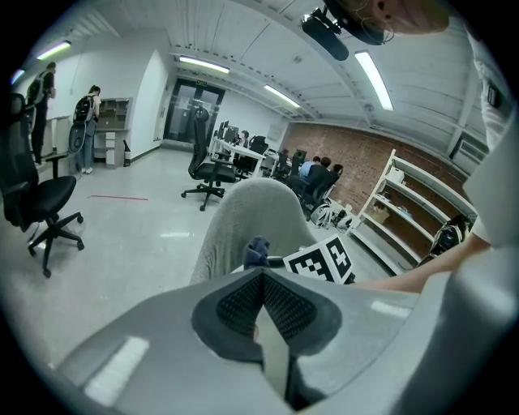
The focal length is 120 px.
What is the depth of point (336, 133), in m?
3.092
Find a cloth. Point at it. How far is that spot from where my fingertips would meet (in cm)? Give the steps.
Where the fingertips would meet: pixel (269, 264), depth ≈ 11.0 cm
Cloth: pixel (257, 251), depth ≈ 26.5 cm
Forward = object depth - fingertip depth = 26.5 - 11.0 = 15.5 cm
Right of the fingertips ≈ -1.5 cm
Down from the fingertips ≈ 4.3 cm
Straight-line distance = sqrt(forward^2 + right^2 + down^2) = sqrt(15.5^2 + (-1.5)^2 + 4.3^2) = 16.2 cm
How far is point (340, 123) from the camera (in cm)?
286.3
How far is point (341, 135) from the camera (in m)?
2.937
